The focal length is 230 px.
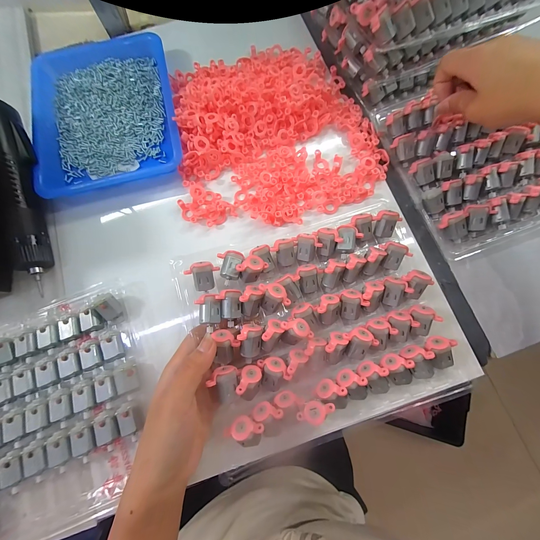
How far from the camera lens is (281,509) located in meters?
0.308

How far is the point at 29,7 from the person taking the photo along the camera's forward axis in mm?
377

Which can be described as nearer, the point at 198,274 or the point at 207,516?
the point at 198,274

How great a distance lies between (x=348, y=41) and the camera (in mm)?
277

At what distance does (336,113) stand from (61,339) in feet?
1.346

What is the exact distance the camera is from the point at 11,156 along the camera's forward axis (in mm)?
262

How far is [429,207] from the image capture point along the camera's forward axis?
265mm

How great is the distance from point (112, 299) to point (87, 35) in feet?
1.474

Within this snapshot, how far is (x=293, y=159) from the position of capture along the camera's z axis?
0.287m

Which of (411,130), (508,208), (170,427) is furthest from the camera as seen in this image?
(411,130)

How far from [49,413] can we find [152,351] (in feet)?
0.334

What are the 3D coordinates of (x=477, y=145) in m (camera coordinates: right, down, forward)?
(0.239, -0.143, 0.267)

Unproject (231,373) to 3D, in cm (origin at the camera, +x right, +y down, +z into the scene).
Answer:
(-3.4, 9.1, 20.5)

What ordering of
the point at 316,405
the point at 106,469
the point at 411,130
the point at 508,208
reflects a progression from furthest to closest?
the point at 411,130 → the point at 508,208 → the point at 106,469 → the point at 316,405

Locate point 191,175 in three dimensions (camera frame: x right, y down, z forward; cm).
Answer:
(-9.7, -11.7, 28.7)

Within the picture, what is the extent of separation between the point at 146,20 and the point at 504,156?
1.836 ft

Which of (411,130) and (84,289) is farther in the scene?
(411,130)

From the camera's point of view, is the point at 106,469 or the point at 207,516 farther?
the point at 207,516

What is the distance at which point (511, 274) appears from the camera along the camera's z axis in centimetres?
26.1

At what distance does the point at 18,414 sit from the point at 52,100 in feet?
1.240

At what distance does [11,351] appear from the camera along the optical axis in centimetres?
23.7

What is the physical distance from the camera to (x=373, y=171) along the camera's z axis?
274 millimetres

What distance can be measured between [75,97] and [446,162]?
47.7cm
